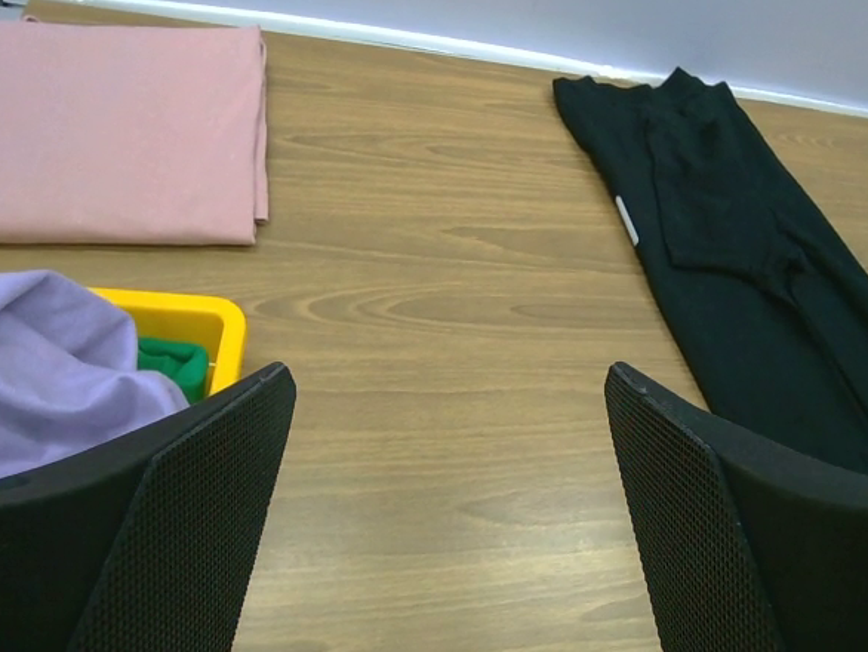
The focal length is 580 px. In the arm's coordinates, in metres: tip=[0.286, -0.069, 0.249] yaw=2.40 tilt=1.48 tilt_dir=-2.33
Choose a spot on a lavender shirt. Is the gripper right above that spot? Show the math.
Lavender shirt: at (67, 371)
Where the gripper would land: (370, 555)
Error right in the image ≈ -0.137 m
Error up in the image ≈ 0.041 m
Image right, in the arm's axes = (cos(yaw), sin(yaw)) = (cos(2.40), sin(2.40)) = (-0.737, 0.675)
Image up, in the arm's axes = (-sin(yaw), cos(yaw)) = (-0.675, -0.737)
Move = error right * image right + error up * image up = -0.137 * (-0.737, 0.675) + 0.041 * (-0.675, -0.737) = (0.073, -0.123) m
New position = tip + move = (0.286, -0.069) + (0.073, -0.123) = (0.359, -0.192) m
Length of the move = sqrt(0.073^2 + (-0.123)^2) = 0.143 m
Lined up (within 0.02 m)? 0.143 >= 0.02, so no
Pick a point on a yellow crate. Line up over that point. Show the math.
Yellow crate: at (217, 319)
Where the gripper would land: (370, 555)
Error right in the image ≈ -0.103 m
Error up in the image ≈ 0.111 m
Image right, in the arm's axes = (cos(yaw), sin(yaw)) = (cos(2.40), sin(2.40)) = (-0.737, 0.675)
Image up, in the arm's axes = (-sin(yaw), cos(yaw)) = (-0.675, -0.737)
Move = error right * image right + error up * image up = -0.103 * (-0.737, 0.675) + 0.111 * (-0.675, -0.737) = (0.001, -0.151) m
New position = tip + move = (0.286, -0.069) + (0.001, -0.151) = (0.287, -0.220) m
Length of the move = sqrt(0.001^2 + (-0.151)^2) = 0.151 m
Lined up already (within 0.02 m)? 0.151 >= 0.02, so no
